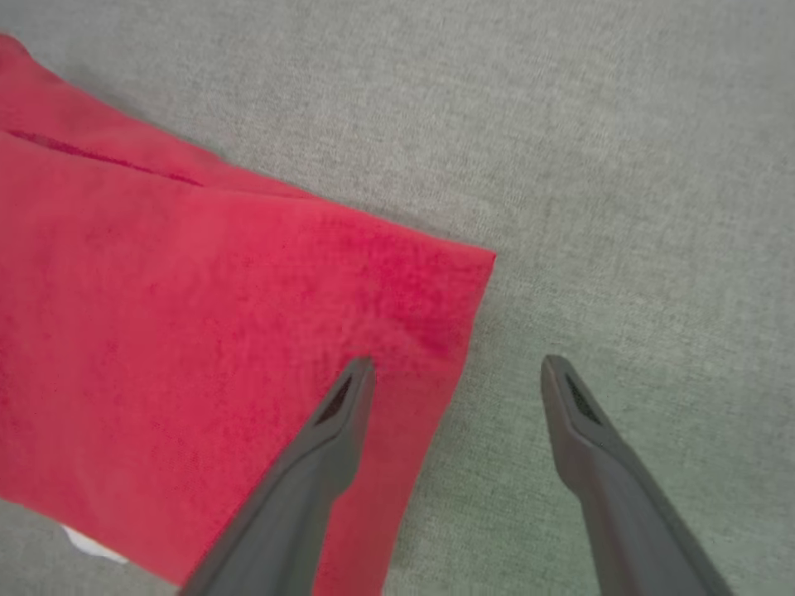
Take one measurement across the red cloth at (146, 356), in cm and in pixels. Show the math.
Real span ≈ 13.2 cm
Edge pixels: (70, 528), (232, 165)
Apparent span = √((232 − 70)² + (528 − 165)²) = 398 px
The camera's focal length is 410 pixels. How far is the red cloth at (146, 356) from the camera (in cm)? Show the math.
Distance from the camera = focal length × real span ÷ apparent span = 410 × 13.2 ÷ 398 = 13.6 cm
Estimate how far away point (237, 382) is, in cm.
12.2
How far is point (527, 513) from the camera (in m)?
0.14
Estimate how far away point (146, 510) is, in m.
0.12
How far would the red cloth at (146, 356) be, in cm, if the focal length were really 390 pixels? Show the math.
Distance from the camera = focal length × real span ÷ apparent span = 390 × 13.2 ÷ 398 = 12.9 cm
